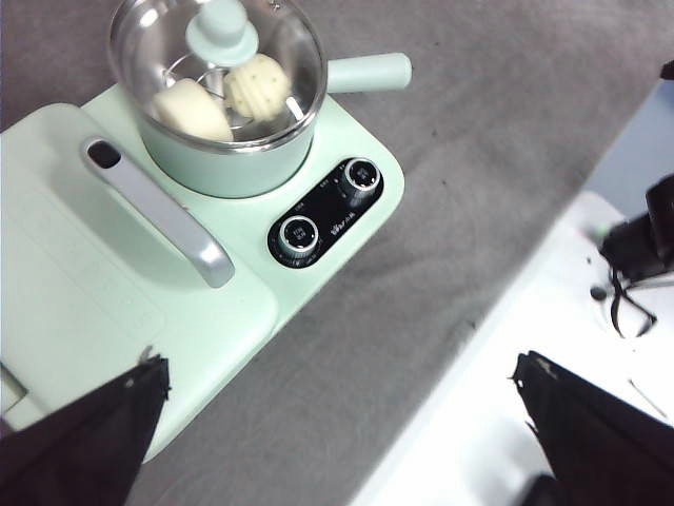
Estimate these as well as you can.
Question: How much further along its pointing direction must the tool tip go to reach the level of the knob @ x=298, y=234? In centimetres, please. Return JSON.
Answer: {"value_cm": 27.8}

Question: offset fingertips→the lid @ x=244, y=62, gripper frame, all three axes
In centimetres, please. Return JSON. Use signs: + is right and down and forward.
Answer: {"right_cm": -7.1, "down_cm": -7.8, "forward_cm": 25.7}

Question: How far to the side of the end effector does the knob @ x=298, y=234 lie? In centimetres, please. Return JSON. Positive means right.
Answer: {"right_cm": -4.0}

